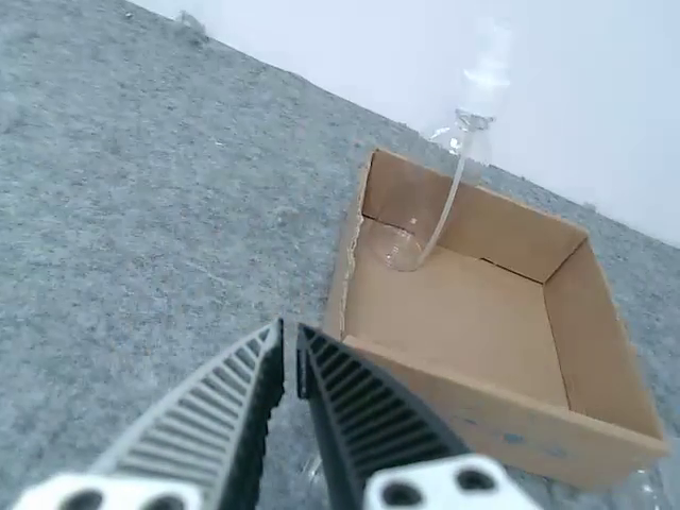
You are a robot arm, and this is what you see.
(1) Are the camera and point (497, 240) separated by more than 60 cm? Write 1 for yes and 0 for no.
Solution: 0
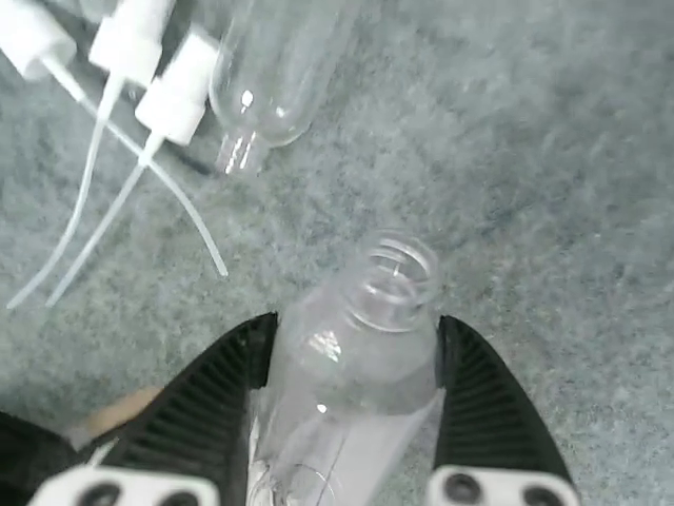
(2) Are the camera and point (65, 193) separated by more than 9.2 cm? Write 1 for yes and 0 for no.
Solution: 1
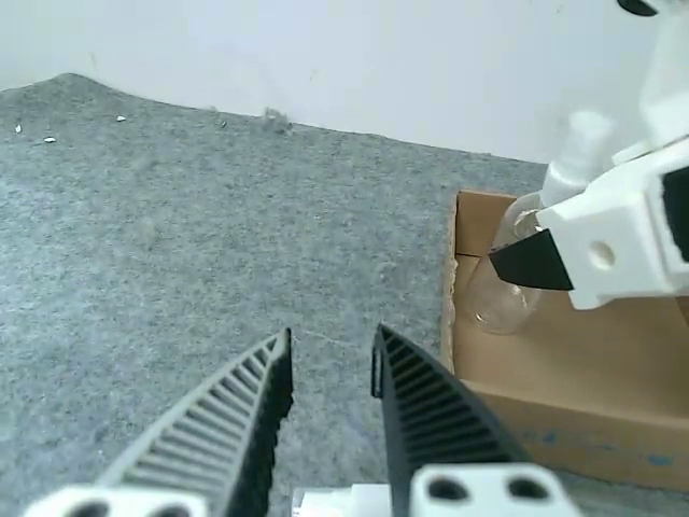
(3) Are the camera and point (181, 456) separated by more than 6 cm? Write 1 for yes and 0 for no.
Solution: 1
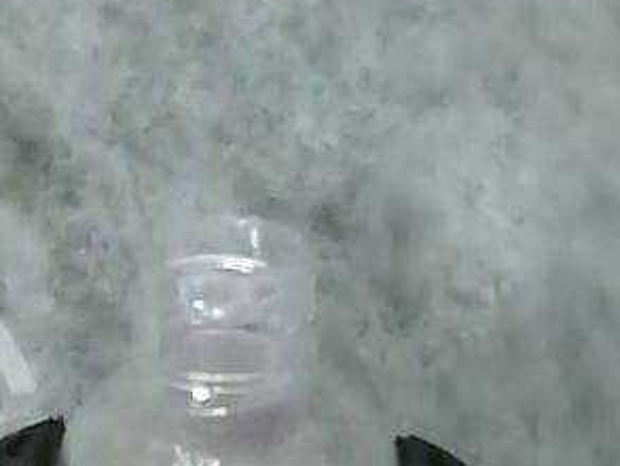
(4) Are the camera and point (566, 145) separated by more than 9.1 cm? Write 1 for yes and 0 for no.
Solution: 1
